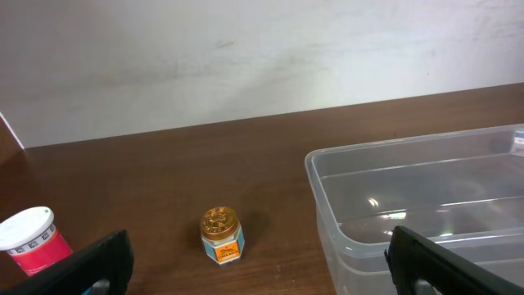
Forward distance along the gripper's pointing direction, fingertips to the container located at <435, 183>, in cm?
Approx. 20.8 cm.
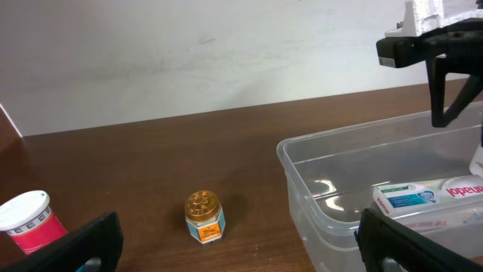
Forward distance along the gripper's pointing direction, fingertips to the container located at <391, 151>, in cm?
Approx. 20.3 cm.
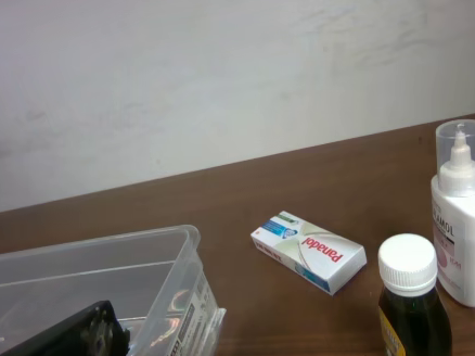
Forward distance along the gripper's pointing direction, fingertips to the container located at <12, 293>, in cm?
Approx. 22.0 cm.
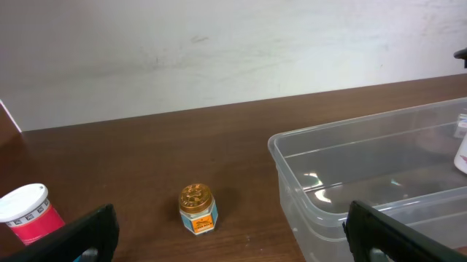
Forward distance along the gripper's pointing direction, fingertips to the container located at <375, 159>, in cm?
Approx. 20.3 cm.
